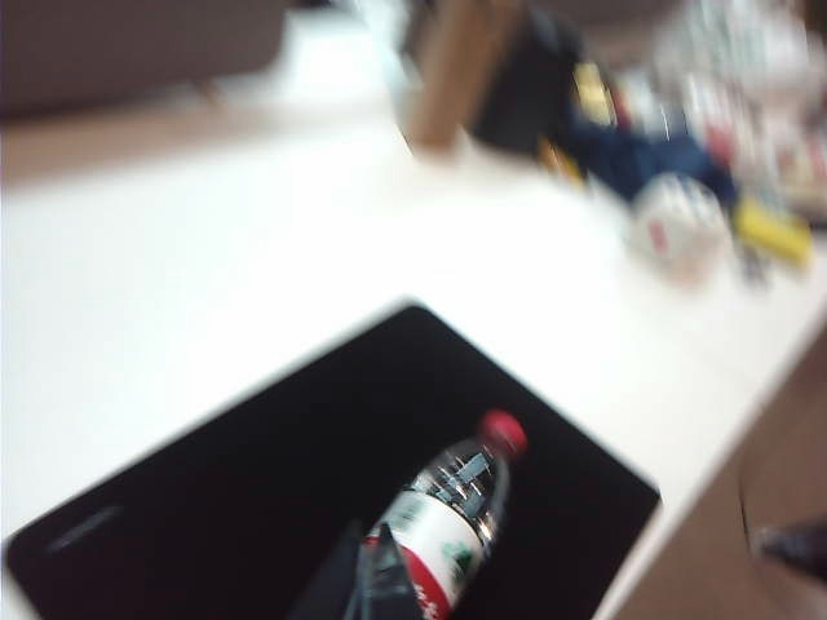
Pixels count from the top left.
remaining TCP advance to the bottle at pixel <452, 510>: 7.2 inches
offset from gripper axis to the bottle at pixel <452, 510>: right 1.0 inches, down 7.5 inches
